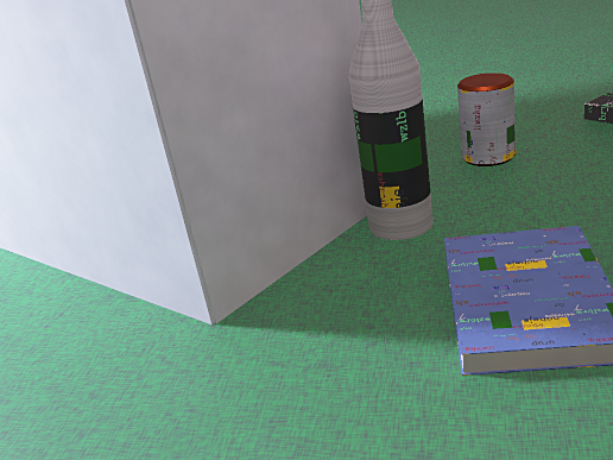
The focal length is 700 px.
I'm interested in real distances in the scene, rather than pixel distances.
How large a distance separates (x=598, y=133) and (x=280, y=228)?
1.714 ft

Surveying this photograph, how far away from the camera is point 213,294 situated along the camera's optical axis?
0.686 metres

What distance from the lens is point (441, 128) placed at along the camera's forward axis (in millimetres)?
1108

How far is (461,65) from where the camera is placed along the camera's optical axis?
1436 mm

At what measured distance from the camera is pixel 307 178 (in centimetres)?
76.5

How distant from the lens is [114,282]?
789 mm

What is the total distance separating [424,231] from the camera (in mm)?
797

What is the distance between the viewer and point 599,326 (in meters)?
0.554

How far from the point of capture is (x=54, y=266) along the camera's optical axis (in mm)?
875

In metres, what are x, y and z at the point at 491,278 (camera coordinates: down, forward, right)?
(0.045, 0.645, 0.173)

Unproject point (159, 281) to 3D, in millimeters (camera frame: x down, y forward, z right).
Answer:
(53, 723, -150)

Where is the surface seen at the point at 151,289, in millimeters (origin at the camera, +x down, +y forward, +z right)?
(63, 742, -163)

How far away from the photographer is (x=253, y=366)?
2.037 ft
